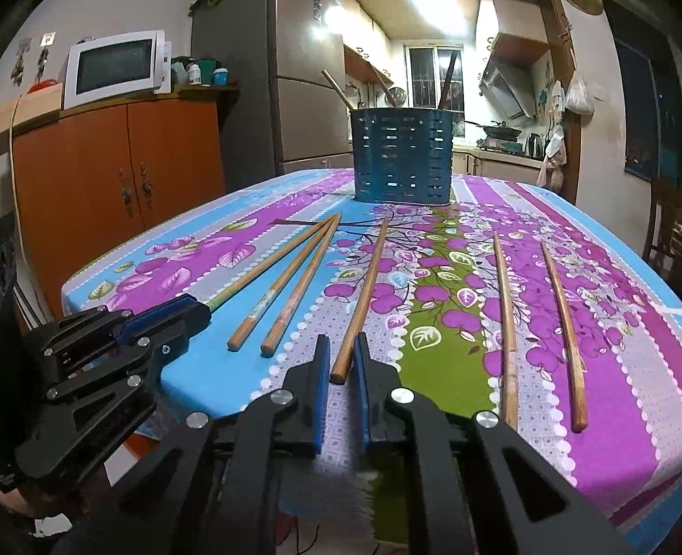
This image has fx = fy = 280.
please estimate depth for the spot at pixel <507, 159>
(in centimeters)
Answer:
Looks like 134 cm.
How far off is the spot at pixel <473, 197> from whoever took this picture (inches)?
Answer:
17 in, roughly.
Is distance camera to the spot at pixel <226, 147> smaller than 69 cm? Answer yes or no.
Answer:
No.
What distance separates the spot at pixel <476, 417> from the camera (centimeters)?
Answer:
7 cm.
